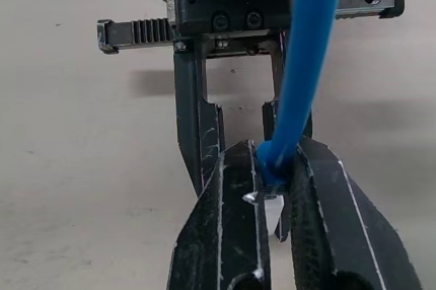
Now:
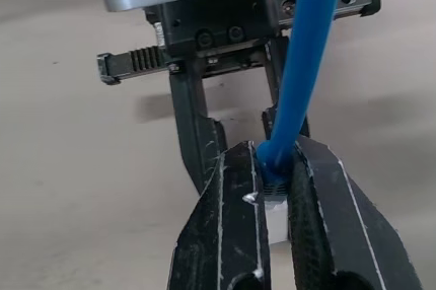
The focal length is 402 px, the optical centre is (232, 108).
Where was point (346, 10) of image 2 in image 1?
[367, 10]
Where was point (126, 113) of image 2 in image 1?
[126, 85]
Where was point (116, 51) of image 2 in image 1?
[117, 19]
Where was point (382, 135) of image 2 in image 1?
[387, 142]
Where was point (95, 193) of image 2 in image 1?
[85, 165]
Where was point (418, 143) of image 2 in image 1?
[421, 154]
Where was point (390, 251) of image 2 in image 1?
on the gripper
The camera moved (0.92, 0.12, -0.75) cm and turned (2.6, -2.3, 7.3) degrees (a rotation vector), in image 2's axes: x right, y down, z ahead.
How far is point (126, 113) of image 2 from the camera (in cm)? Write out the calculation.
Match in image 1: (126, 85)
Lens distortion: small
With the camera's turn undone = (126, 85) rotated by (-2.6, 2.3, -7.3) degrees = (142, 116)
Parallax in x = 142 − 126 = 16 px
Pixels from centre = 142 − 232 = -90 px
Depth = (focal length × move right − pixels from centre × move ahead) / parallax = (402 × 0.92 − (-90) × (-0.75)) / 16 = (369.84 − 67.5) / 16 = 302.34 / 16 = 18.9 cm
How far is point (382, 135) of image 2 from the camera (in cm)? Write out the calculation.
Match in image 1: (387, 142)
Lens distortion: small
With the camera's turn undone = (387, 142) rotated by (-2.6, 2.3, -7.3) degrees = (411, 140)
Parallax in x = 411 − 382 = 29 px
Pixels from centre = 411 − 232 = 179 px
Depth = (focal length × move right − pixels from centre × move ahead) / parallax = (402 × 0.92 − 179 × (-0.75)) / 29 = (369.84 − (-134.25)) / 29 = 504.09 / 29 = 17.4 cm
